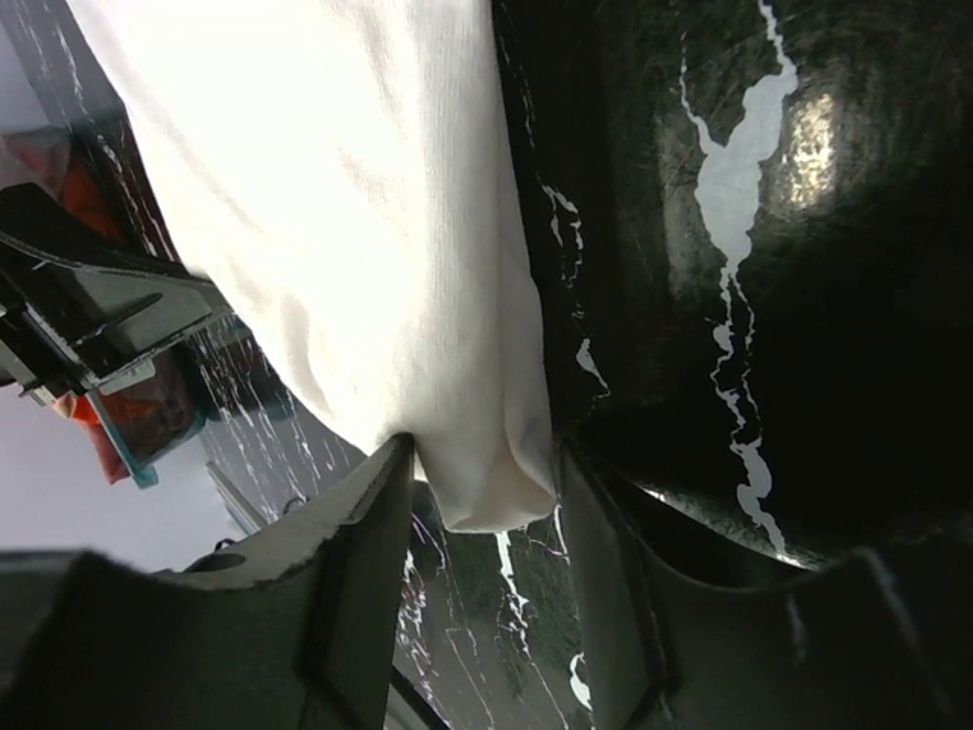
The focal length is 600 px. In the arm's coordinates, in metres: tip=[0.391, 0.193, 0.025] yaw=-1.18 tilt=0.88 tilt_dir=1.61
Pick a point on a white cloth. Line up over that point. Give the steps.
White cloth: pixel (323, 137)
Going straight down, the gripper lands at: (485, 449)
Offset right in the image ≈ -0.055 m
Offset up in the image ≈ 0.066 m
Image right, in the arm's axes = (cos(yaw), sin(yaw)) = (cos(-1.18), sin(-1.18)) = (0.381, -0.925)
Image up, in the arm's axes = (-sin(yaw), cos(yaw)) = (0.925, 0.381)
Move = offset right · image right + offset up · image up = -0.055 · (0.381, -0.925) + 0.066 · (0.925, 0.381) = (0.040, 0.076) m
Target = tip + move = (0.391, 0.193) + (0.040, 0.076) = (0.431, 0.269) m
Length of the move = √(0.040² + 0.076²) = 0.086 m
Lined up before moving (within 0.02 m)? 0.086 ≥ 0.02, so no
